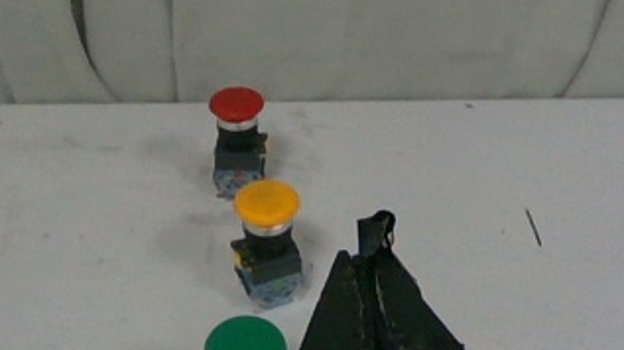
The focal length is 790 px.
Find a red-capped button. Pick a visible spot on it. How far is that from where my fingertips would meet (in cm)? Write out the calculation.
Where the fingertips would meet: pixel (328, 266), depth ≈ 10.0 cm
Red-capped button: pixel (233, 105), depth ≈ 54.0 cm
Forward = object depth - fingertip depth = 54.0 - 10.0 = 44.0 cm
Right of the fingertips ≈ -3.1 cm
Down from the fingertips ≈ -1.2 cm
Distance = √(forward² + right² + down²) = √(44.0² + (-3.1)² + (-1.2)²) = 44.1 cm
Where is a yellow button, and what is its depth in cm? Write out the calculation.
Location: (268, 203)
Opposite edges: (235, 203), (298, 203)
Span in the image = 298 - 235 = 63 px
Physical span ≈ 3.6 cm
Depth = focal length × physical span / span in the image = 790 × 3.6 / 63 = 45.1 cm
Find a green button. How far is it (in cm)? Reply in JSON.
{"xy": [247, 347], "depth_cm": 36.1}
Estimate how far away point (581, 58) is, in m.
0.644
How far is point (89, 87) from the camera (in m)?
0.666
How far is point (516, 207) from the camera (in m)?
0.561
